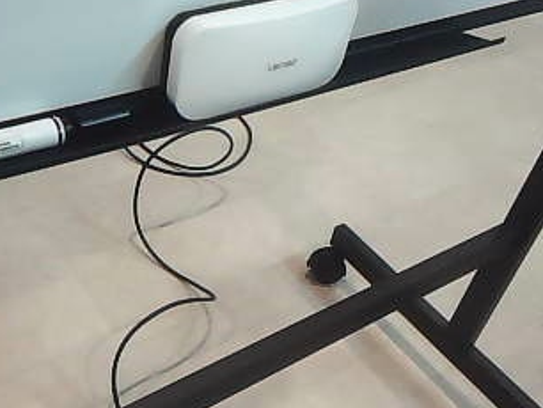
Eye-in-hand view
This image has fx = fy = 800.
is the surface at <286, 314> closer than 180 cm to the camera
yes

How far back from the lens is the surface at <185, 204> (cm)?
141 cm

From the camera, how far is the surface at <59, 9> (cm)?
39 cm

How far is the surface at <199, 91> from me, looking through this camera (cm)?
45 cm

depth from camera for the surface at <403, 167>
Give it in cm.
163 cm

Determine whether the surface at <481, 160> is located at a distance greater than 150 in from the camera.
no

